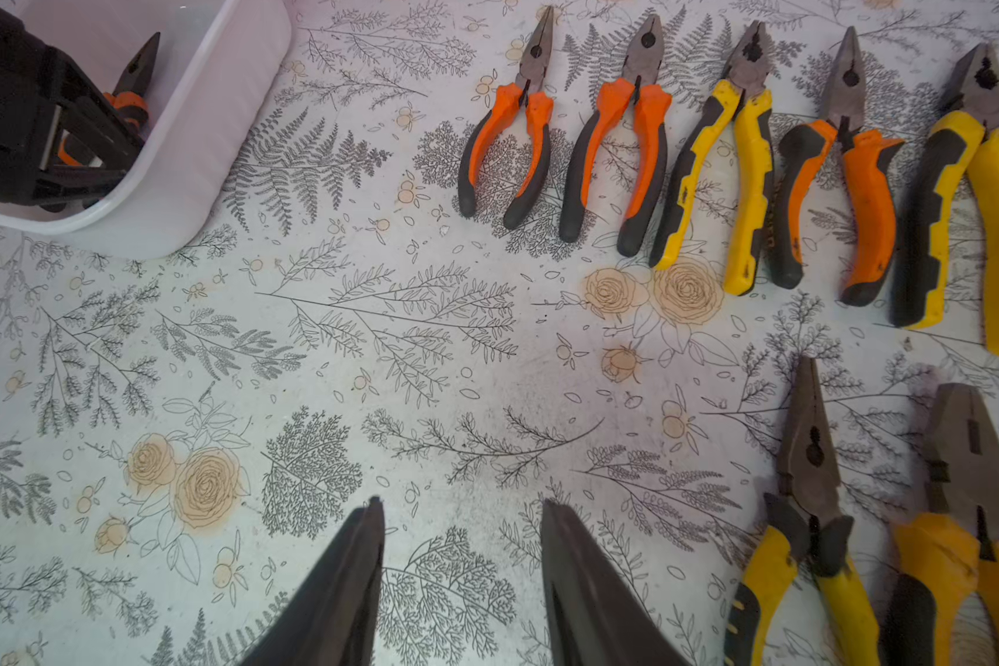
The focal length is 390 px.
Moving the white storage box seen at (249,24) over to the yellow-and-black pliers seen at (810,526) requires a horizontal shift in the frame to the right.
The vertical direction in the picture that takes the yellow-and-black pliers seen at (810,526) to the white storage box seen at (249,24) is up.
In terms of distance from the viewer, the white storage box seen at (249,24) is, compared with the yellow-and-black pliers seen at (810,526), farther.
